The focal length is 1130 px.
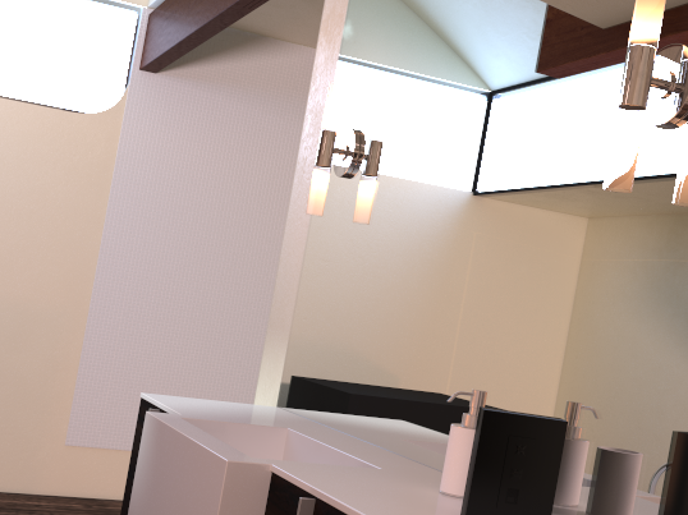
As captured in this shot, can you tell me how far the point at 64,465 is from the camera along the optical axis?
572 centimetres

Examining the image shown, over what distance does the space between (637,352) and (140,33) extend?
4659 millimetres

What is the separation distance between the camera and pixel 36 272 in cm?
565

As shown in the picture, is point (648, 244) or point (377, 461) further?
point (377, 461)

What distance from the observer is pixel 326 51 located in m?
3.17

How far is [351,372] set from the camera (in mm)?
2557

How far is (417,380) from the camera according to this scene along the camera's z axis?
7.36 ft

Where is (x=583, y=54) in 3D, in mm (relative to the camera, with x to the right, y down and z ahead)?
(402, -340, 1915)

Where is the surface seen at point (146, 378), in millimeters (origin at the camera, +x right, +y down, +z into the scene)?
(-1023, 630, 5858)

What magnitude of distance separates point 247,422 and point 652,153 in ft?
3.80

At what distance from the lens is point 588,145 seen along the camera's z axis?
1.84 metres

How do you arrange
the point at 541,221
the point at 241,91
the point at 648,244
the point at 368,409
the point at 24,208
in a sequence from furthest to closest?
the point at 241,91 → the point at 24,208 → the point at 368,409 → the point at 541,221 → the point at 648,244

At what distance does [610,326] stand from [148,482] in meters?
1.06

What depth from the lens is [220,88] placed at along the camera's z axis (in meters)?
6.01

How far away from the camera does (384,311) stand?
8.04 ft

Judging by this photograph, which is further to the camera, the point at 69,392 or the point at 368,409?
the point at 69,392

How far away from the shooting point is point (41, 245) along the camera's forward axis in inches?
223

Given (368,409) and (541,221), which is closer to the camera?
(541,221)

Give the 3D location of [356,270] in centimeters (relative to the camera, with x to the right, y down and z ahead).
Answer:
(3, 3, 264)

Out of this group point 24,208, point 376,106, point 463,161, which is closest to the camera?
point 463,161

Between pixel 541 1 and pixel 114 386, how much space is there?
4172 mm

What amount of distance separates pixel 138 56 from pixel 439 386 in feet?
13.4

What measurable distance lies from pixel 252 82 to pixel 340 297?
3.56m
